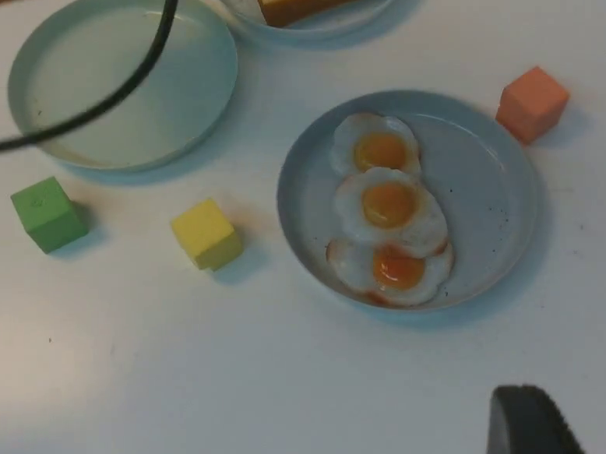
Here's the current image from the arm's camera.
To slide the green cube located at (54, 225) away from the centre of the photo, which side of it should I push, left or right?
right

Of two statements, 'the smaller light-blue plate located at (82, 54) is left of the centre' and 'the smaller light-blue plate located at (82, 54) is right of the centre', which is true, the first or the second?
the first

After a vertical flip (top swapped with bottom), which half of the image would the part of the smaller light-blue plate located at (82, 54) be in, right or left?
left

